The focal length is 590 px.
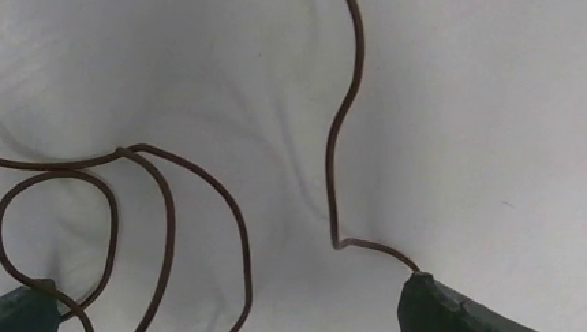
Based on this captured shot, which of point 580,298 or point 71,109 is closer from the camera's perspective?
point 71,109

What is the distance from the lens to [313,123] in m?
0.143

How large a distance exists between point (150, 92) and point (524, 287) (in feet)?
0.390

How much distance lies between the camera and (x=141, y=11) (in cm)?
12.5

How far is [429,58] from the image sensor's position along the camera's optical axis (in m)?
0.146

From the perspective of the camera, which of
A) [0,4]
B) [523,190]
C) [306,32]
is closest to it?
[0,4]

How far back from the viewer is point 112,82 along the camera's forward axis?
0.127m

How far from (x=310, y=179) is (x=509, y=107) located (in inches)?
2.12

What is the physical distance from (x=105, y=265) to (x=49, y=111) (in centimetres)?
4.0

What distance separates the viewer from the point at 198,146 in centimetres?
13.7

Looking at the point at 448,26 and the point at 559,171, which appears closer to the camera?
the point at 448,26

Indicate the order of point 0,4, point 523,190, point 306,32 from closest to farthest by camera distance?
point 0,4
point 306,32
point 523,190

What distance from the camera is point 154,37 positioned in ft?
0.418

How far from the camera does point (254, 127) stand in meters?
0.139

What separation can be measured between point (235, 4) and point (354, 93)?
35 mm

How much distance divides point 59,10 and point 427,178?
0.316 feet

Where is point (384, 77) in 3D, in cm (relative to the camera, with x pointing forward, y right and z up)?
(14.4, 2.1, 2.1)

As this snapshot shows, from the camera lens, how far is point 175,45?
12.9 cm

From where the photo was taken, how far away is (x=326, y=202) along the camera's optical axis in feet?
0.493

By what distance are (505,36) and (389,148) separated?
0.038 m

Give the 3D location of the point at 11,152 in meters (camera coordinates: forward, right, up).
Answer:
(0.126, -0.063, 0.003)

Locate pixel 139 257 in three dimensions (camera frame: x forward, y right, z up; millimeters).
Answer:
(140, -38, -22)

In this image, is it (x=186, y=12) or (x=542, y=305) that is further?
(x=542, y=305)
